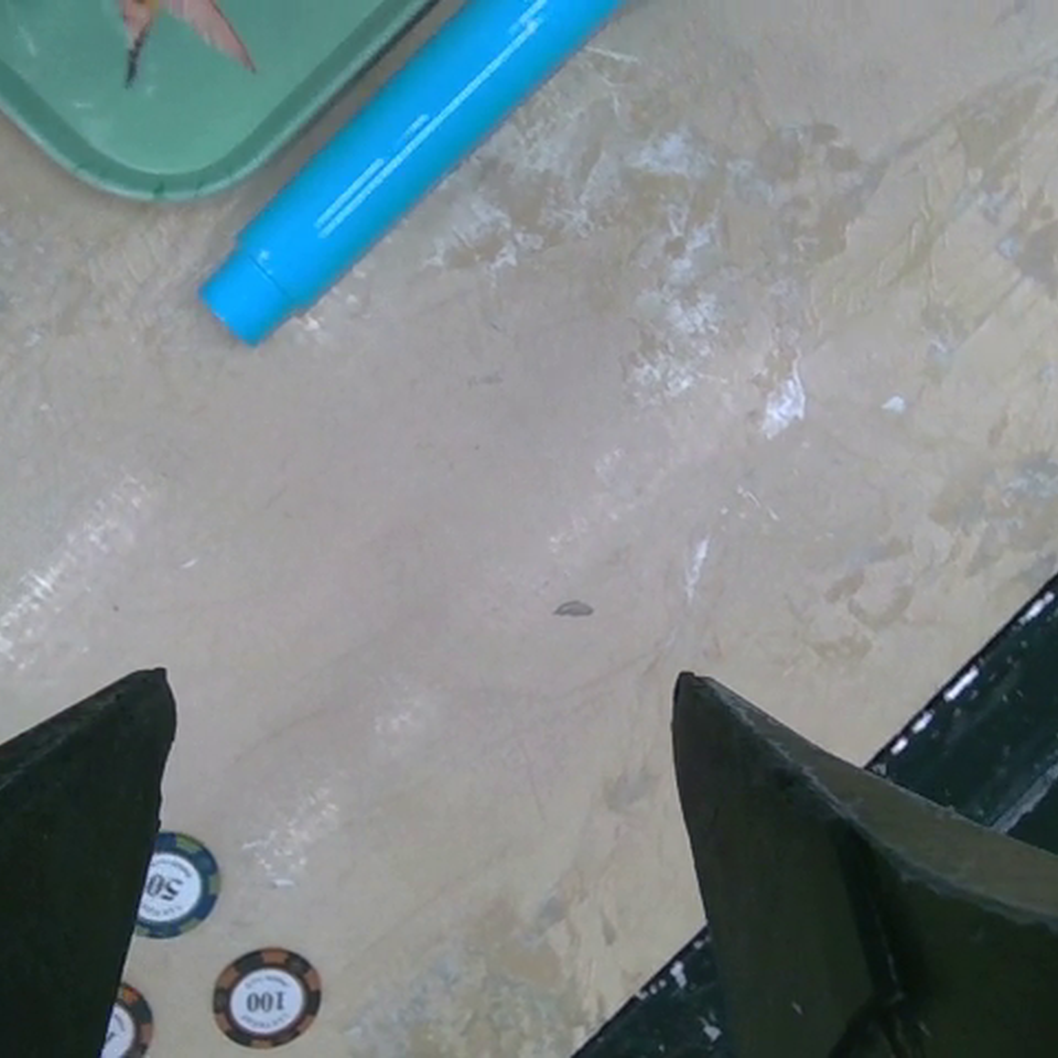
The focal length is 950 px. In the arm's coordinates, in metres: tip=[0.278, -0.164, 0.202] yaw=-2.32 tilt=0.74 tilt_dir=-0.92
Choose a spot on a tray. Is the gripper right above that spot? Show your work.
Tray: pixel (168, 137)
Going straight down, the gripper lands at: (358, 546)
Gap right in the image ≈ -0.060 m
Gap up in the image ≈ 0.132 m
Image right, in the arm's axes = (cos(yaw), sin(yaw)) = (cos(-2.32), sin(-2.32)) = (-0.681, -0.732)
Image up, in the arm's axes = (-sin(yaw), cos(yaw)) = (0.732, -0.681)
Move = gap right × image right + gap up × image up = -0.060 × (-0.681, -0.732) + 0.132 × (0.732, -0.681) = (0.137, -0.046) m
New position = tip + move = (0.278, -0.164) + (0.137, -0.046) = (0.415, -0.210) m
Length of the move = √(0.137² + (-0.046)²) = 0.145 m
Lined up (within 0.02 m)? 0.145 ≥ 0.02, so no
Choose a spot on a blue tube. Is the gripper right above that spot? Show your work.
Blue tube: pixel (331, 221)
Going straight down, the gripper lands at: (358, 546)
Gap right in the image ≈ -0.010 m
Gap up in the image ≈ 0.104 m
Image right, in the arm's axes = (cos(yaw), sin(yaw)) = (cos(-2.32), sin(-2.32)) = (-0.681, -0.732)
Image up, in the arm's axes = (-sin(yaw), cos(yaw)) = (0.732, -0.681)
Move = gap right × image right + gap up × image up = -0.010 × (-0.681, -0.732) + 0.104 × (0.732, -0.681) = (0.083, -0.064) m
New position = tip + move = (0.278, -0.164) + (0.083, -0.064) = (0.361, -0.228) m
Length of the move = √(0.083² + (-0.064)²) = 0.105 m
Lined up (within 0.02 m)? 0.105 ≥ 0.02, so no
